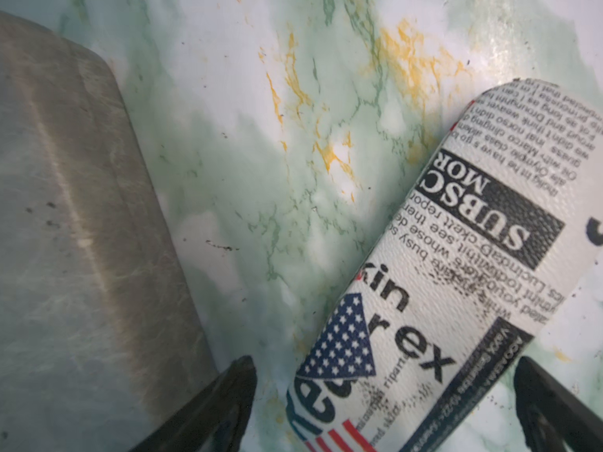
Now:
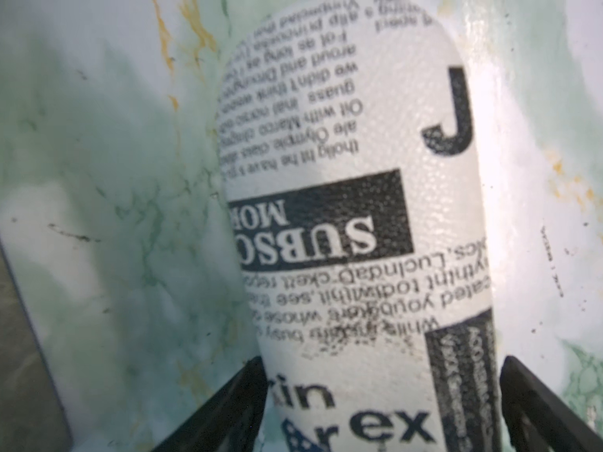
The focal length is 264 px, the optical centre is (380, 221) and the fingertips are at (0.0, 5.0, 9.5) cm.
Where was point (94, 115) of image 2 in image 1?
[233, 162]
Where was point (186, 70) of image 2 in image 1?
[291, 122]
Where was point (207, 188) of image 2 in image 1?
[309, 204]
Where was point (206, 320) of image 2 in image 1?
[312, 302]
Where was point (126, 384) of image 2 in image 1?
[258, 352]
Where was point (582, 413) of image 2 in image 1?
out of view
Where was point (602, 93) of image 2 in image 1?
out of view
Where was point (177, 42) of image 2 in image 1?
[284, 103]
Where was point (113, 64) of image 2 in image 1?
[243, 125]
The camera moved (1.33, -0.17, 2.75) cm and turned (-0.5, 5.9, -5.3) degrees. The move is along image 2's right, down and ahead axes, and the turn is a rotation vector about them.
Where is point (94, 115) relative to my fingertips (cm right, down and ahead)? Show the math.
In image 1: (233, 162)
Lens distortion: small
With the camera's turn undone = (233, 162) rotated by (0.5, -5.9, 5.3) degrees = (202, 140)
Shift in x = 202 − 94 = 108 px
Pixels from centre = 202 − 380 = -178 px
Depth = (focal length × move right − pixels from centre × move ahead) ÷ shift = (264 × 1.33 − (-178) × 2.75) ÷ 108 = (351.12 − (-489.5)) ÷ 108 = 840.62 ÷ 108 = 7.8 cm
Right of the camera ≈ -8.5 cm
Down from the camera ≈ -2.9 cm
From the fingertips = (right, down, depth) − fingertips = (-8.5, -2.9, 7.8) − (0.0, 5.0, 9.5) = (-8.5, -7.9, -1.7) cm
Between the fingers? no
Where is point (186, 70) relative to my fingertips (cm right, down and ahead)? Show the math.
In image 1: (291, 122)
Lens distortion: small
With the camera's turn undone = (291, 122) rotated by (0.5, -5.9, 5.3) degrees = (269, 106)
Shift in x = 269 − 186 = 83 px
Pixels from centre = 269 − 380 = -111 px
Depth = (focal length × move right − pixels from centre × move ahead) ÷ shift = (264 × 1.33 − (-111) × 2.75) ÷ 83 = (351.12 − (-305.25)) ÷ 83 = 656.37 ÷ 83 = 7.9 cm
Right of the camera ≈ -5.9 cm
Down from the camera ≈ -4.2 cm
From the fingertips = (right, down, depth) − fingertips = (-5.9, -4.2, 7.9) − (0.0, 5.0, 9.5) = (-5.9, -9.2, -1.6) cm
Between the fingers? no
